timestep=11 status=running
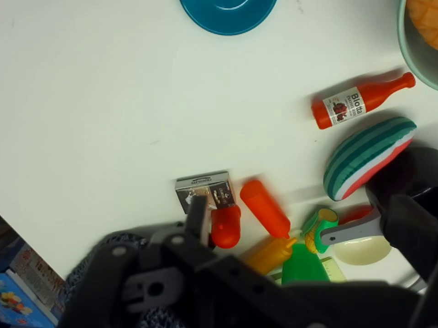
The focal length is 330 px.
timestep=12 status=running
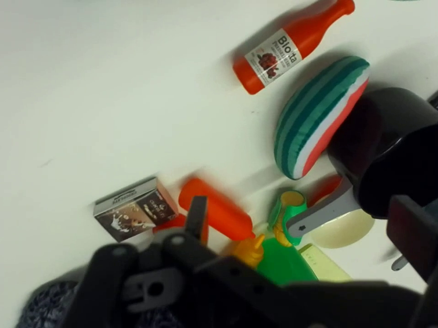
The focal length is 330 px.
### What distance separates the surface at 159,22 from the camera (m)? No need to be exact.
0.27 m

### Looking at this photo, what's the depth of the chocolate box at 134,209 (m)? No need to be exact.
0.35 m

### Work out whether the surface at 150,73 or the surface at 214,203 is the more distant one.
The surface at 214,203

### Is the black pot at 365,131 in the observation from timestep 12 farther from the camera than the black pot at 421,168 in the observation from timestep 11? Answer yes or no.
No

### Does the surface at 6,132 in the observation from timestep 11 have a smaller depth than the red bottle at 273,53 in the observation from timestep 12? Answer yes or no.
No

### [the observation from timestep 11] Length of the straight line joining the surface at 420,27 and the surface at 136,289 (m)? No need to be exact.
0.31 m

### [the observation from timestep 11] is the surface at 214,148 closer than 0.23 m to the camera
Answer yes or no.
No

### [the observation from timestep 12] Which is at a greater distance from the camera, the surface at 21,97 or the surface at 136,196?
The surface at 136,196

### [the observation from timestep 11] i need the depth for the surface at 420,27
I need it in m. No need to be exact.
0.28 m

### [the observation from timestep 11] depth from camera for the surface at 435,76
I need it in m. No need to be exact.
0.29 m

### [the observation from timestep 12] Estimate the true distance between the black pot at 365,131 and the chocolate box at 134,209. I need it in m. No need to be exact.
0.24 m

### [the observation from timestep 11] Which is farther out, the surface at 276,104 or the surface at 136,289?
The surface at 276,104

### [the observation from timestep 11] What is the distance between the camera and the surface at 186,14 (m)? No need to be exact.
0.35 m

